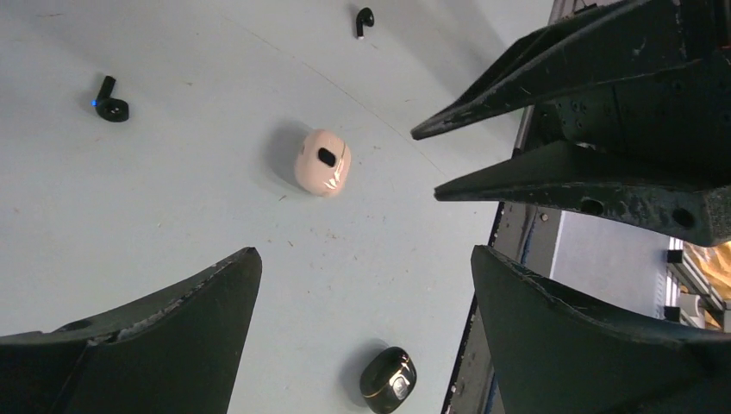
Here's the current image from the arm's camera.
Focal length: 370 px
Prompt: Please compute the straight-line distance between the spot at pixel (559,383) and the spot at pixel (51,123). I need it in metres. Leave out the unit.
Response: 0.29

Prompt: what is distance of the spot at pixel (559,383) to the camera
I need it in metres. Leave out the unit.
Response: 0.08

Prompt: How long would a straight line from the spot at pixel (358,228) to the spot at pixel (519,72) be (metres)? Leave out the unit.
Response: 0.21

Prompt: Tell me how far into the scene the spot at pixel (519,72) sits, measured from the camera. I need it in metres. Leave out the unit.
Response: 0.15

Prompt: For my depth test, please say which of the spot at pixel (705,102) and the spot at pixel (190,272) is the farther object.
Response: spot at pixel (190,272)

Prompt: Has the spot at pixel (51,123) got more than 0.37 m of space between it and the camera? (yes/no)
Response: No

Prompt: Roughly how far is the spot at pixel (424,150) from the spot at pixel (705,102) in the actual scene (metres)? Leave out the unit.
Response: 0.29

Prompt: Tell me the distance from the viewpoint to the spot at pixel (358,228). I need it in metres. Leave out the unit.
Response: 0.34

